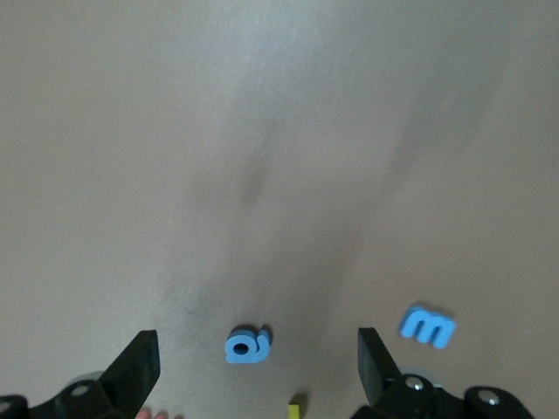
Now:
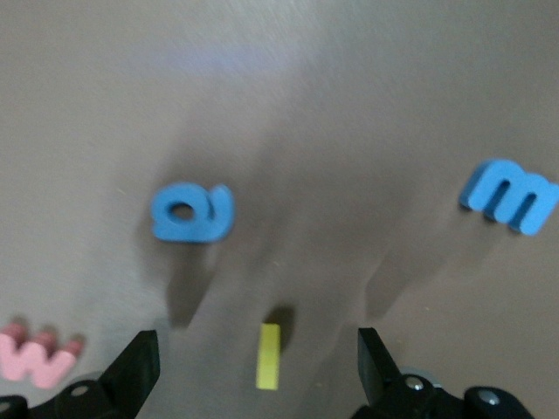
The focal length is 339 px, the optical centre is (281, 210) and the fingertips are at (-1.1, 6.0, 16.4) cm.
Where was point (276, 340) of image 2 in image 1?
[297, 415]
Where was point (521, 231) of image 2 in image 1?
[435, 347]
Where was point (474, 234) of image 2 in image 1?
[408, 350]
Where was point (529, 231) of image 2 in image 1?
[440, 347]
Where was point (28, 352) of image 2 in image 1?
out of view
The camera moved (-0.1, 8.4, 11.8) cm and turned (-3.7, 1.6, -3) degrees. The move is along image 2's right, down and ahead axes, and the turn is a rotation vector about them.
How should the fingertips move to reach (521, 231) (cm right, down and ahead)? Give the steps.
Same point in image 1: (435, 347)
Lens distortion: small
Without the rotation = (435, 347) rotated by (3.7, -1.6, 3) degrees = (414, 328)
Shift in x = 414 − 521 = -107 px
Pixels from centre = 414 − 281 = 133 px
Depth = (focal length × move right − pixels from centre × move ahead) ÷ shift = (339 × (-0.1) − 133 × 11.8) ÷ (-107) = (-33.9 − 1569.4) ÷ (-107) = -1603.3 ÷ (-107) = 15.0 cm
Right of the camera ≈ 10.8 cm
Down from the camera ≈ 0.9 cm
Offset = (right, down, depth) − fingertips = (10.8, 0.9, 15.0) − (-1.1, 6.0, 16.4) = (11.9, -5.1, -1.4) cm
Between the fingers? no
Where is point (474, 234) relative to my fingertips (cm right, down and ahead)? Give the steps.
Same point in image 1: (408, 350)
Lens distortion: small
Without the rotation = (408, 350) rotated by (3.7, -1.6, 3) degrees = (388, 330)
Shift in y = 330 − 234 = 96 px
Pixels from centre = 330 − 210 = 120 px
Depth = (focal length × move down − pixels from centre × move ahead) ÷ shift = (339 × 8.4 − 120 × 11.8) ÷ 96 = (2847.6 − 1416) ÷ 96 = 1431.6 ÷ 96 = 14.9 cm
Right of the camera = (x − centre x) × depth ÷ focal length = (474 − 281) × 14.9 ÷ 339 = 8.5 cm
Down from the camera = (y − centre y) × depth ÷ focal length = (234 − 210) × 14.9 ÷ 339 = 1.1 cm
Offset = (right, down, depth) − fingertips = (8.5, 1.1, 14.9) − (-1.1, 6.0, 16.4) = (9.6, -4.9, -1.5) cm
Between the fingers? no
